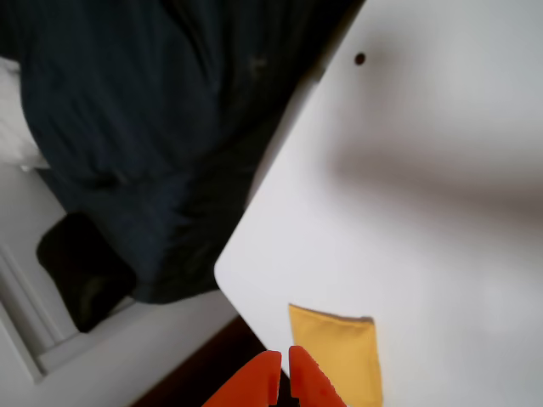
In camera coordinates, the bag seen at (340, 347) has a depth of 29.1 cm.
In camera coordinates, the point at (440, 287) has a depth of 22.9 cm.
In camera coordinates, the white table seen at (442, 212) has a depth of 21.6 cm.
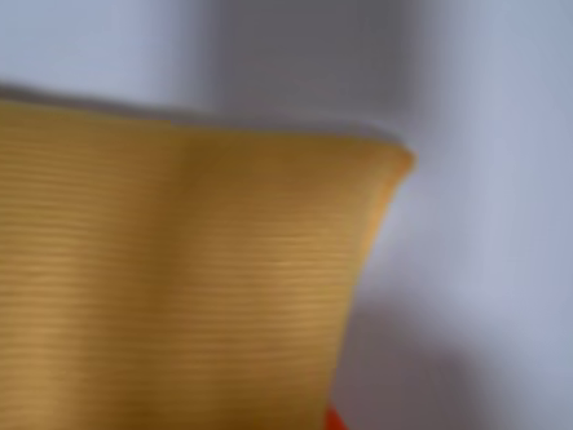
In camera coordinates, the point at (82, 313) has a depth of 6.5 cm.
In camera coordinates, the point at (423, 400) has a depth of 9.3 cm.
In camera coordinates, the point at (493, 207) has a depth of 9.2 cm.
